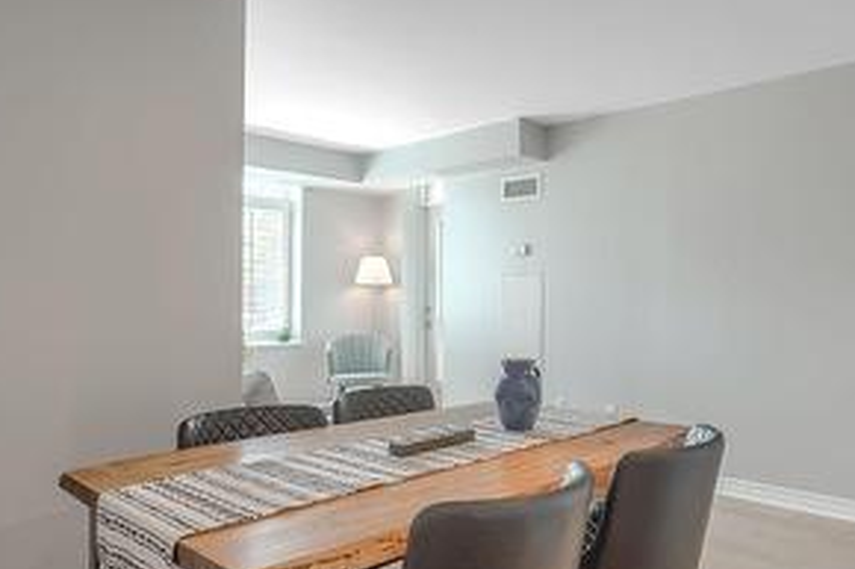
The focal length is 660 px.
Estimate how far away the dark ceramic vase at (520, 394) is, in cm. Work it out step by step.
Edge pixels: (519, 357), (517, 432)
True span ≈ 25.3 cm
Span in the image = √((519 − 517)² + (432 − 357)²) = 75 px
Distance = focal length × true span ÷ span in the image = 660 × 25.3 ÷ 75 = 222.6 cm
